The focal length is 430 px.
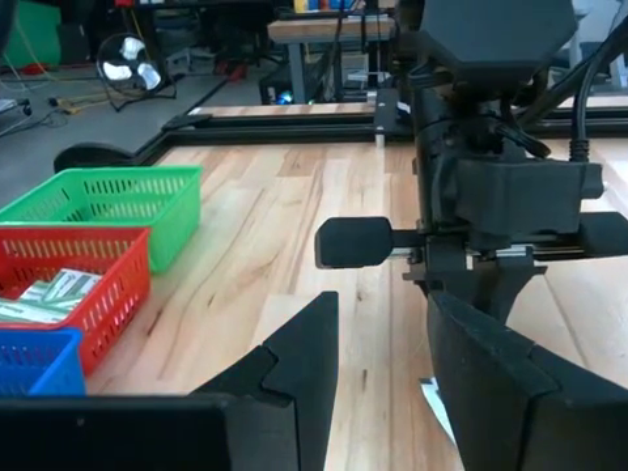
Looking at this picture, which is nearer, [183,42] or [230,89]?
[230,89]

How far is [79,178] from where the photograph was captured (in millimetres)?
454

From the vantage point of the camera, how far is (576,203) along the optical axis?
17.2 centimetres

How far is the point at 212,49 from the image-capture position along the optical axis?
4270 mm

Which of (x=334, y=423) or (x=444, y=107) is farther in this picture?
(x=334, y=423)

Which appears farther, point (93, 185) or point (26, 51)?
point (26, 51)

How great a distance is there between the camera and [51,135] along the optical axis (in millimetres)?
3555

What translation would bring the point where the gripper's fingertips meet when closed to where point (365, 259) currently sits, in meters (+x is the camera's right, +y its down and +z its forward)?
(0.013, -0.006, 0.144)

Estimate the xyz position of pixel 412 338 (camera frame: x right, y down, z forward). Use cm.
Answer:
(6.8, 7.1, 28.7)

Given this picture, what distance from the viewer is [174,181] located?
1.431 ft

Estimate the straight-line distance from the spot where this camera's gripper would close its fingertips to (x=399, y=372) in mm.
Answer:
174

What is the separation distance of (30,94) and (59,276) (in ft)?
16.445

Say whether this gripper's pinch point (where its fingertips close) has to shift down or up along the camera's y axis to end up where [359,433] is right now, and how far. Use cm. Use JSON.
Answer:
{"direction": "down", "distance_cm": 9.1}

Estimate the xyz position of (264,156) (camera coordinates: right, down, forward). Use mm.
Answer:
(-66, -107, 584)

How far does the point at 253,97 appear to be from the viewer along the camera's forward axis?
140.30 inches

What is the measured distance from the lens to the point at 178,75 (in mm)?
4412

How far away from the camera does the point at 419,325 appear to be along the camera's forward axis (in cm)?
29.6

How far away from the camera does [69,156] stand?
0.541 metres

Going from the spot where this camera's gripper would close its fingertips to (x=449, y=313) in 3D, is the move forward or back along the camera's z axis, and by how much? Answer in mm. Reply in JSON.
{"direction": "back", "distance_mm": 20}

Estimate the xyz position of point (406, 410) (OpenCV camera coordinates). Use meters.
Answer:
(0.054, 0.102, 0.242)

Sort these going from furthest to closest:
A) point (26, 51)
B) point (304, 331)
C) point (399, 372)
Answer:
point (26, 51)
point (399, 372)
point (304, 331)

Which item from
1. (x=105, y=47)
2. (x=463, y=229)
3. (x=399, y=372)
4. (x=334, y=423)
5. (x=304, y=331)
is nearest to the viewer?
(x=304, y=331)

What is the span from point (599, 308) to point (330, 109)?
545 mm

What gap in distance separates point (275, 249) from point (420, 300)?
0.144 metres

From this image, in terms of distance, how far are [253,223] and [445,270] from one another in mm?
257

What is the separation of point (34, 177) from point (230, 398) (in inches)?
133.69

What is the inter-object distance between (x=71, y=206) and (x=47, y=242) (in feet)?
0.341
